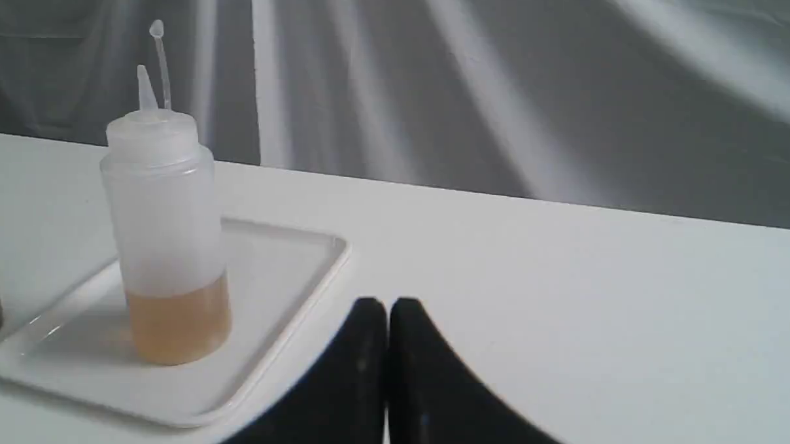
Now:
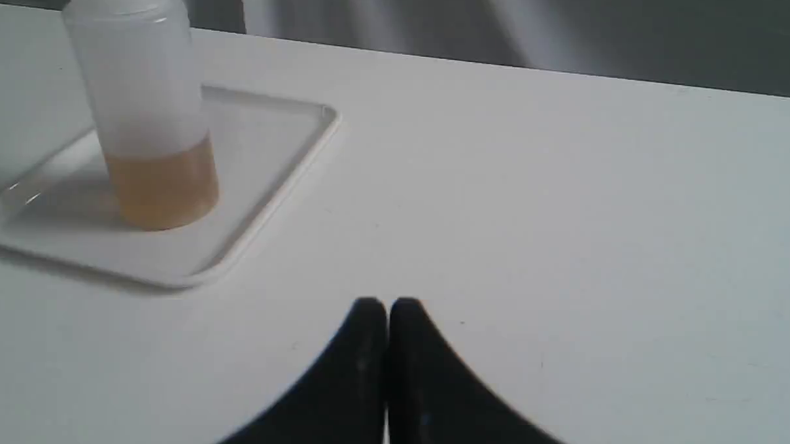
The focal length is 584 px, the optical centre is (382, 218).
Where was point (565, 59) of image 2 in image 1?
[567, 184]
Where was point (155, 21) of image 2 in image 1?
[184, 172]
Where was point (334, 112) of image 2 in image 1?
[344, 242]
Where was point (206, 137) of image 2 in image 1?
[222, 274]
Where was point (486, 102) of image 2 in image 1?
[491, 233]
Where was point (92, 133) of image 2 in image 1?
[114, 265]
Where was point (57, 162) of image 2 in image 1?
[78, 294]
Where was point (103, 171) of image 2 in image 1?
[122, 305]
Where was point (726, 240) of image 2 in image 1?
[735, 378]
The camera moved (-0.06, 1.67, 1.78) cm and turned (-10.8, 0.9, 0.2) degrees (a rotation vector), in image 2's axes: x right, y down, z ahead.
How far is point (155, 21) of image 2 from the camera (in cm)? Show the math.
In image 1: (184, 172)
Lens distortion: small
Without the rotation = (184, 172) rotated by (10.8, -0.9, -0.2) degrees = (166, 58)
Parallax in y = 58 − 21 = 37 px
Pixels from centre = 58 − 218 = -160 px
Depth = (focal length × move down − pixels from centre × move ahead) ÷ parallax = (584 × 1.67 − (-160) × 1.78) ÷ 37 = (975.28 − (-284.8)) ÷ 37 = 1260.08 ÷ 37 = 34.1 cm
